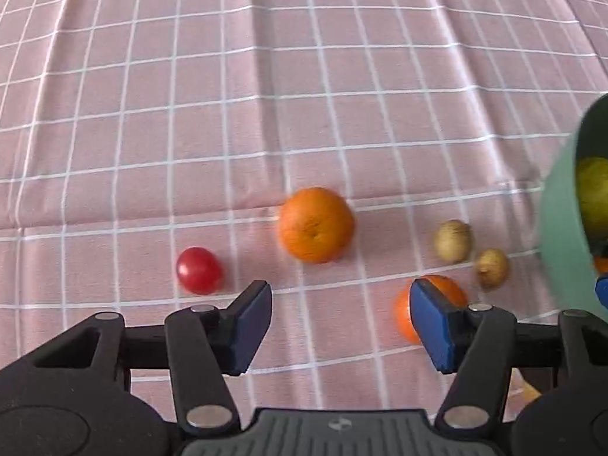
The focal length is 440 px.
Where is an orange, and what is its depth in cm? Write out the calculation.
Pixel: (315, 218)
Opposite edges: (290, 254), (339, 195)
Size in pixels = sqrt((339 - 290)^2 + (254 - 195)^2) = 77 px
True size: about 4.4 cm
Depth = focal length * true size / size in pixels = 440 * 4.4 / 77 = 25.1 cm
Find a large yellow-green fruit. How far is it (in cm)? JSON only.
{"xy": [602, 183], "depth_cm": 25.8}
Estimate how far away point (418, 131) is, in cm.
32.1
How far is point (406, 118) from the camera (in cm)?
32.4
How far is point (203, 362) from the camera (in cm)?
7.5
